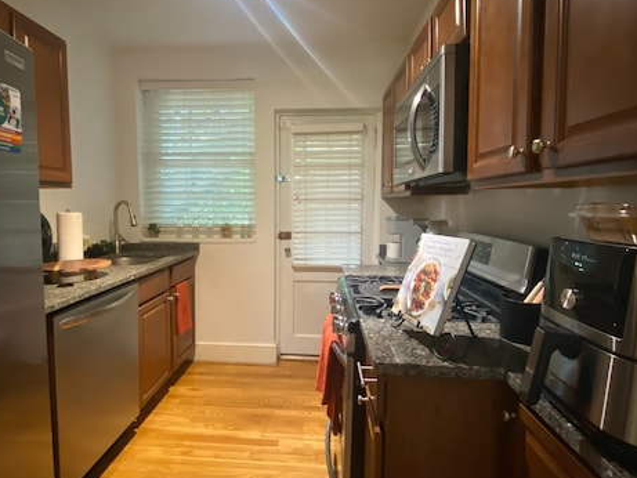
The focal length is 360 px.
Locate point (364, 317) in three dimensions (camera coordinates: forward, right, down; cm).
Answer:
(135, 16, 28)

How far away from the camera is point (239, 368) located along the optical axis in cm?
306

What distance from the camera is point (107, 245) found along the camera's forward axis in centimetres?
272

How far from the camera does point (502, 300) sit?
117 centimetres

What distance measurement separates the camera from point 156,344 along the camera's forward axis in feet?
7.67

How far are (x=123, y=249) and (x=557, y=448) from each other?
3045 mm

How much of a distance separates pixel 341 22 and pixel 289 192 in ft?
4.36

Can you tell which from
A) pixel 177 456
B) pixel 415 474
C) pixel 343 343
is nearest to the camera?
pixel 415 474

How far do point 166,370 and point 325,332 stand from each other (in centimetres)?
141

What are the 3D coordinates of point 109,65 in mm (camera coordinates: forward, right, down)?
(2866, -1741, -1439)

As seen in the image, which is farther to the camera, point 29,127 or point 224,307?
point 224,307

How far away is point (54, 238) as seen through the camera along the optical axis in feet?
7.12

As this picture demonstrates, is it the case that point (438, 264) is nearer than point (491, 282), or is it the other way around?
point (438, 264)

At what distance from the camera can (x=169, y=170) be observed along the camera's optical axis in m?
3.06

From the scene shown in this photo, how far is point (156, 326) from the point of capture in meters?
2.34

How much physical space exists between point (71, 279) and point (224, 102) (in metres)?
1.95

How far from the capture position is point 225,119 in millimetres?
3020

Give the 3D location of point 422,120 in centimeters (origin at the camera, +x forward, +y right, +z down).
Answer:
(157, 43, -50)

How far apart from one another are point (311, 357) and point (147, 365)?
1.48 meters

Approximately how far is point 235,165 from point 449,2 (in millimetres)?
2017

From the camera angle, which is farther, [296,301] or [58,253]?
[296,301]

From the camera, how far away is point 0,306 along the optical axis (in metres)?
1.02

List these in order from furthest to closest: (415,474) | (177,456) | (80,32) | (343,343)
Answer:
(80,32) > (177,456) > (343,343) > (415,474)
